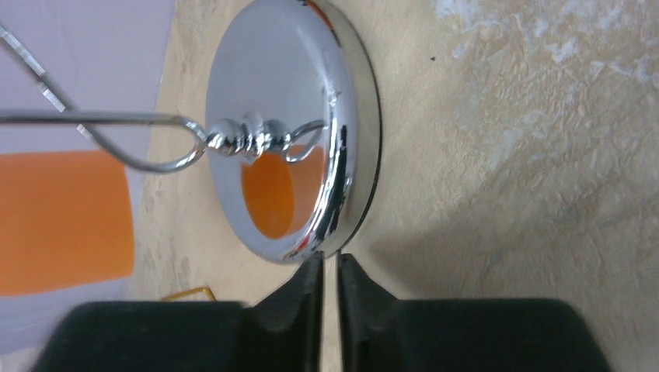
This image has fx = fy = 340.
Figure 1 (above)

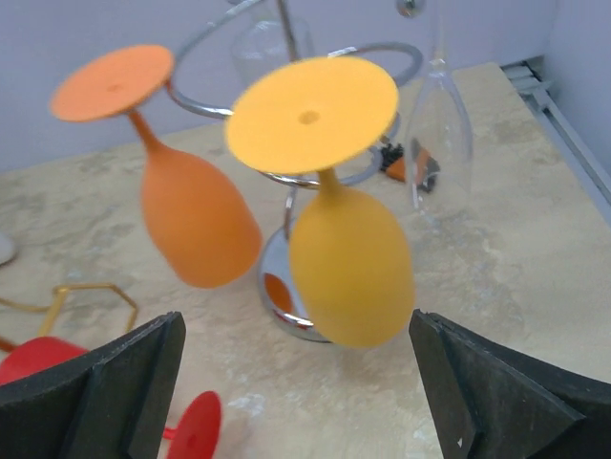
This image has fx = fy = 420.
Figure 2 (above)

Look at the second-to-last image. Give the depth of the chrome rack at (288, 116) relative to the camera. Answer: 0.156m.
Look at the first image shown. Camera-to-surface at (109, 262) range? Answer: Close to 0.189m.
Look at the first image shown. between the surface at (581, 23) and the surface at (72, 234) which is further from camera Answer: That would be the surface at (72, 234).
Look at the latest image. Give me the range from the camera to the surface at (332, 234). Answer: 0.225m from the camera.
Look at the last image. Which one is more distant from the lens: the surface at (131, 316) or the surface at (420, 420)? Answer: Looks like the surface at (131, 316).
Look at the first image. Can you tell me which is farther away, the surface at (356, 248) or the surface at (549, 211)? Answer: The farther one is the surface at (356, 248).
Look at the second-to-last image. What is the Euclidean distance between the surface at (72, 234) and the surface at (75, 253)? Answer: I'd say 0.011m.
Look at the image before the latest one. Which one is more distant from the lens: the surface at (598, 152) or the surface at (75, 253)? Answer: Probably the surface at (75, 253).
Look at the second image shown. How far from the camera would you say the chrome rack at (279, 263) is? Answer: Approximately 0.415m.
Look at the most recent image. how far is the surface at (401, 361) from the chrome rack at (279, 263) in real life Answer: Approximately 0.149m.
